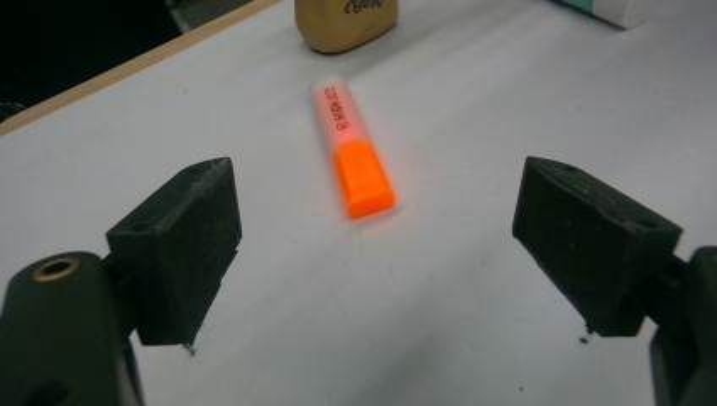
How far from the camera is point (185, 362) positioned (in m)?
0.149

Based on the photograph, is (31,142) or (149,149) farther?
(31,142)

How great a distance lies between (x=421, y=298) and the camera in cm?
14.8

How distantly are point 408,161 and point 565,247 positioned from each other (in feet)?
0.403

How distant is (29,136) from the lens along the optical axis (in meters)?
0.302

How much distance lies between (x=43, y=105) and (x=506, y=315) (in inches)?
19.14

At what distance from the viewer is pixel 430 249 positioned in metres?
0.162

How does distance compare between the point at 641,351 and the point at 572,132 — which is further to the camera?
the point at 572,132

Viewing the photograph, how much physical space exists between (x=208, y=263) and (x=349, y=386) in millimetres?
77

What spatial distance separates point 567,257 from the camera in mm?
83

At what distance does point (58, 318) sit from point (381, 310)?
11.1 cm

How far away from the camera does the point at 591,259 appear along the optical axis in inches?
3.00

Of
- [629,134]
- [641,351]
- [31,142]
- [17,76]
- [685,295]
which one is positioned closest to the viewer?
[685,295]

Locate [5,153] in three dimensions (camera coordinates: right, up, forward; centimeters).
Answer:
(-28.2, 4.0, 29.2)

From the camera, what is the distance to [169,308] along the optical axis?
71 mm

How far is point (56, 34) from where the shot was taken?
1.285 m

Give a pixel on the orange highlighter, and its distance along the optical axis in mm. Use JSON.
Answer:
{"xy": [354, 148], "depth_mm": 195}

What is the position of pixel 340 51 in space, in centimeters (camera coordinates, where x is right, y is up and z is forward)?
(-1.4, 12.1, 29.1)
